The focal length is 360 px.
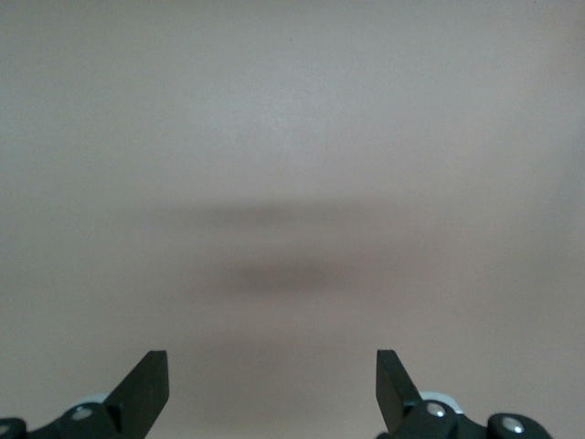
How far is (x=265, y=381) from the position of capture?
1.627 ft

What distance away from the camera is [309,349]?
48.8cm

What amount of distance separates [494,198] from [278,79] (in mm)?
311

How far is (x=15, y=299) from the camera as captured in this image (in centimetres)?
46.2

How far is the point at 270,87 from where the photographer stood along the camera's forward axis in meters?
0.419

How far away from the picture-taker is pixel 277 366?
0.492 meters

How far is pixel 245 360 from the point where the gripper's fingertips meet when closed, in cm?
35.4

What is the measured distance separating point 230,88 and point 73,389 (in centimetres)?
46.0

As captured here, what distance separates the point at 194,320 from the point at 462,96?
1.457 feet

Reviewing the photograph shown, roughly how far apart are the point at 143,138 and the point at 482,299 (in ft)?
1.600

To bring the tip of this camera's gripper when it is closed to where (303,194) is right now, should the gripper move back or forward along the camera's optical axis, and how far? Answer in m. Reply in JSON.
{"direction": "forward", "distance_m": 0.283}

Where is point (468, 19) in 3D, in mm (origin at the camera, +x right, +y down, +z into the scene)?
(202, -238, 409)

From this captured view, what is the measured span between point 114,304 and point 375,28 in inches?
18.72

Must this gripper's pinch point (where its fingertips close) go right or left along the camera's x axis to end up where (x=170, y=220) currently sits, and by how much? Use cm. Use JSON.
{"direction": "left", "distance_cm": 14.8}

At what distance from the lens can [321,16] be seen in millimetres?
407

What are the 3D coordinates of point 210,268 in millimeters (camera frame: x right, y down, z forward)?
(-111, 59, 463)

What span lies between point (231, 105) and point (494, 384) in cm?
52.6

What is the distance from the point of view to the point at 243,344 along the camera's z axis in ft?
1.590

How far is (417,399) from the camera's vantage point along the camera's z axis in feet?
0.372

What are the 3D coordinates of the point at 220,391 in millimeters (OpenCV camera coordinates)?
(-105, 237, 496)

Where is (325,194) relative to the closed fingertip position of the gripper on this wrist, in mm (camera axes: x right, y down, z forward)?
(49, -99, 283)

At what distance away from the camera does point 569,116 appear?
0.430m
